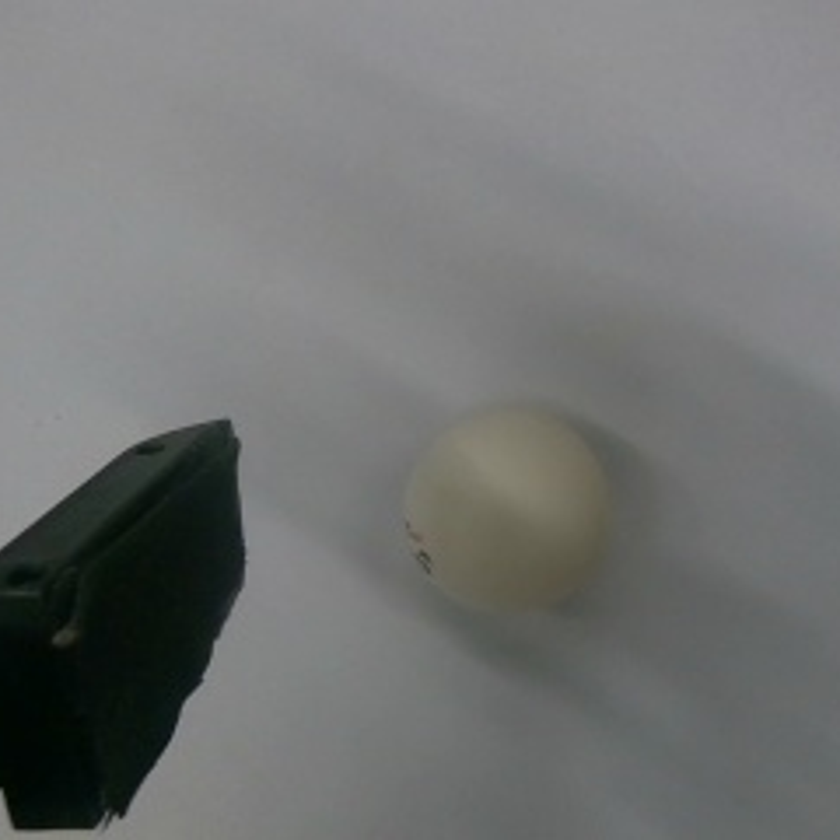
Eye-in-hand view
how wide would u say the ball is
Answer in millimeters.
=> 37
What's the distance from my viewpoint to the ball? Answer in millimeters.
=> 136
